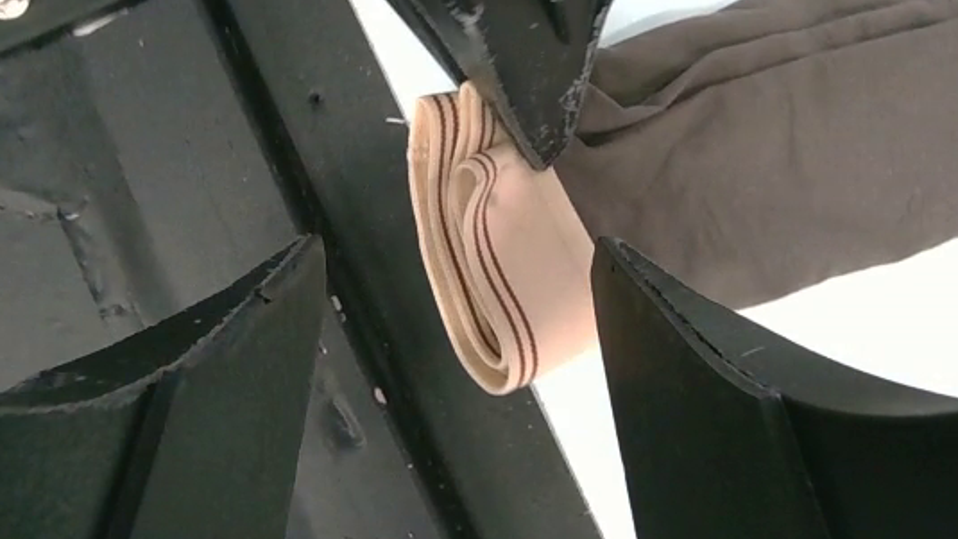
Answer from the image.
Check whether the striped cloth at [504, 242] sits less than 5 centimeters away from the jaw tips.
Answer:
Yep
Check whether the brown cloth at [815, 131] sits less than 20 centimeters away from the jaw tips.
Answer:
Yep
